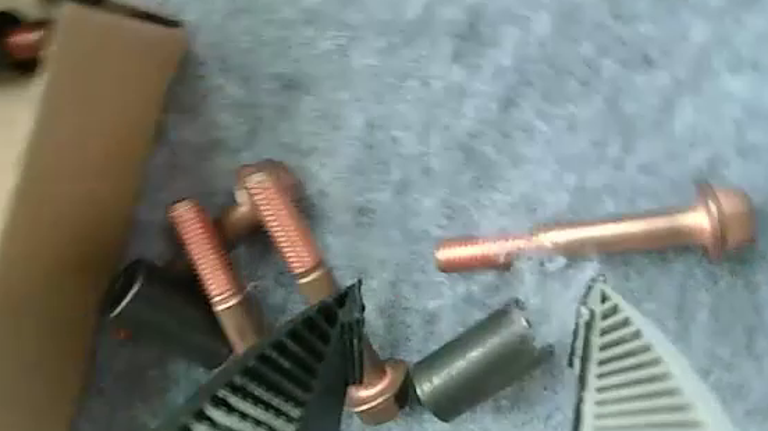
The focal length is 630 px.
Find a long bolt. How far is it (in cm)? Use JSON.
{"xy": [594, 237], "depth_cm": 15.8}
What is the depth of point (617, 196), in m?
0.160
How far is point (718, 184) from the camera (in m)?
0.154
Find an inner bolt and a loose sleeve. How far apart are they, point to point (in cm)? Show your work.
Inner bolt: at (295, 249), depth ≈ 15.8 cm
Loose sleeve: at (482, 362), depth ≈ 15.8 cm
Offset in the image plane ≈ 5.5 cm
Depth offset = 15.8 − 15.8 = 0.0 cm
Total distance = √(offset in the image plane² + depth offset²) = √(5.5² + 0.0²) = 5.5 cm
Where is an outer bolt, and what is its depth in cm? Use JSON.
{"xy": [208, 263], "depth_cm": 16.5}
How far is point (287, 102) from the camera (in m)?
0.174
